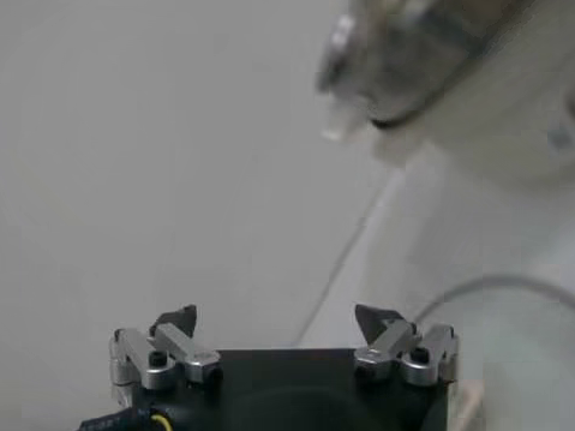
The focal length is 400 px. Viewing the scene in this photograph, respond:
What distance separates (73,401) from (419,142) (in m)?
0.77

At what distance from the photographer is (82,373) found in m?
0.71

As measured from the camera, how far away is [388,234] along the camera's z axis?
62.4cm

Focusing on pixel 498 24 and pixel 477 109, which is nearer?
pixel 498 24

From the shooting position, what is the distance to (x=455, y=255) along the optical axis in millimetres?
456

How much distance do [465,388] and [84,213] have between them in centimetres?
61.8

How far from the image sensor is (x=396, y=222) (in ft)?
2.02

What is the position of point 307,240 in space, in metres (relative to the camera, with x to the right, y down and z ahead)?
(0.036, 0.047, 0.735)

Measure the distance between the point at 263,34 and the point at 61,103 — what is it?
35.6cm

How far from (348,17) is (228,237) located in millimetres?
400

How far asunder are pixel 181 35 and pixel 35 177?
13.62 inches

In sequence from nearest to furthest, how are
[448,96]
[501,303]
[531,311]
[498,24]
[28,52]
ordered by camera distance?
[498,24], [448,96], [531,311], [501,303], [28,52]

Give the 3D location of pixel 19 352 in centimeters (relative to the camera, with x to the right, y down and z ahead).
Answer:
(-50.1, 25.6, 69.0)

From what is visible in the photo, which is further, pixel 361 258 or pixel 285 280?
pixel 285 280

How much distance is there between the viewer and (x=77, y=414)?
2.379 ft

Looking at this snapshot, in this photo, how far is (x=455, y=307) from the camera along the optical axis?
1.365 feet

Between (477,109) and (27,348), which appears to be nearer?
(477,109)

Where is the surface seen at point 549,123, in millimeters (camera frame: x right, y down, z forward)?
(194, -69, 312)

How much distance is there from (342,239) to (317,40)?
1.145ft

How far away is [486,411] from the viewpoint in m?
0.33

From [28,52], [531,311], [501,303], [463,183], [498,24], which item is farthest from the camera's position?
[28,52]

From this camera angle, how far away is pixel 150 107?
0.65 meters

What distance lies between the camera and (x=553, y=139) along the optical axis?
0.32m
